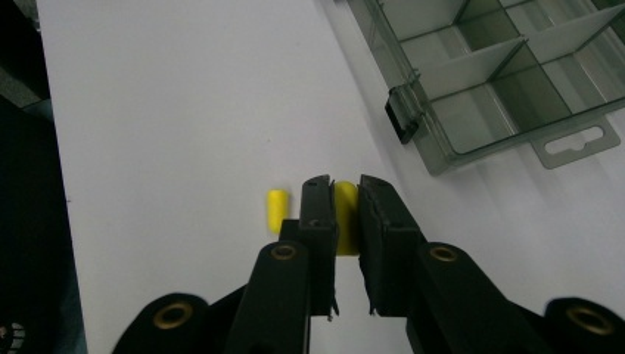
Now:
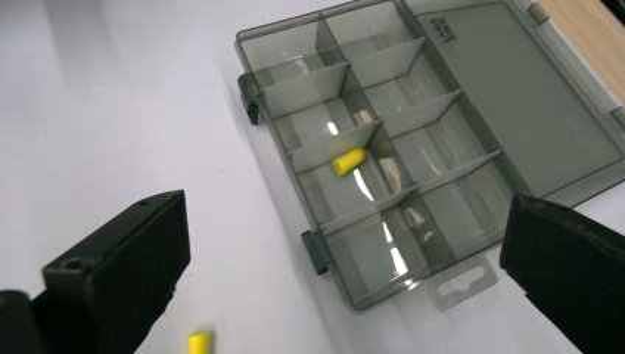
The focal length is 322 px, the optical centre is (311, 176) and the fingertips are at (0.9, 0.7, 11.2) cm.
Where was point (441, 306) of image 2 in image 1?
[549, 164]
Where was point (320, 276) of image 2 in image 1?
[403, 145]
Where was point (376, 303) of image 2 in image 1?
[479, 149]
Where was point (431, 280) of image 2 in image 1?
[540, 135]
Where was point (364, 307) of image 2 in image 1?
[464, 153]
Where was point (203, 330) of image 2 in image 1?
[280, 189]
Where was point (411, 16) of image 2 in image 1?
out of view
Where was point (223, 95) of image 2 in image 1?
out of view
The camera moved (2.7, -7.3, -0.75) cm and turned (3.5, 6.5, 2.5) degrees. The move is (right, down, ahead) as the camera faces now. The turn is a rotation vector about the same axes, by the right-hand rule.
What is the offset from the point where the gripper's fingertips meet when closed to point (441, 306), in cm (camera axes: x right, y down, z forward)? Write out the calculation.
Match in image 1: (549, 164)
Lens distortion: small
Without the rotation = (549, 164) rotated by (-3.5, -6.5, -2.5) degrees = (496, 175)
Disparity in y = 175 - 306 = -131 px
Pixels from centre = 175 - 176 = -1 px
Depth = (focal length * move down - pixels from centre * move ahead) / disparity = (322 * (-7.3) - (-1) * (-0.75)) / (-131) = (-2350.6 - 0.75) / (-131) = -2351.35 / (-131) = 17.9 cm
Right of the camera = (x - centre x) * depth / focal length = (441 - 311) * 17.9 / 322 = 7.2 cm
Down from the camera = (y - centre y) * depth / focal length = (306 - 176) * 17.9 / 322 = 7.2 cm
From the fingertips = (right, down, depth) - fingertips = (7.2, 7.2, 17.9) - (0.9, 0.7, 11.2) = (6.3, 6.5, 6.7) cm
Between the fingers? no
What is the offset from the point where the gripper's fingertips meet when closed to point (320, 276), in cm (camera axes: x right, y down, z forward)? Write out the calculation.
Match in image 1: (403, 145)
Lens distortion: small
Without the rotation = (403, 145) rotated by (-3.5, -6.5, -2.5) degrees = (363, 162)
Disparity in y = 162 - 276 = -114 px
Pixels from centre = 162 - 176 = -14 px
Depth = (focal length * move down - pixels from centre * move ahead) / disparity = (322 * (-7.3) - (-14) * (-0.75)) / (-114) = (-2350.6 - 10.5) / (-114) = -2361.1 / (-114) = 20.7 cm
Right of the camera = (x - centre x) * depth / focal length = (320 - 311) * 20.7 / 322 = 0.6 cm
Down from the camera = (y - centre y) * depth / focal length = (276 - 176) * 20.7 / 322 = 6.4 cm
From the fingertips = (right, down, depth) - fingertips = (0.6, 6.4, 20.7) - (0.9, 0.7, 11.2) = (-0.3, 5.7, 9.5) cm
Between the fingers? no
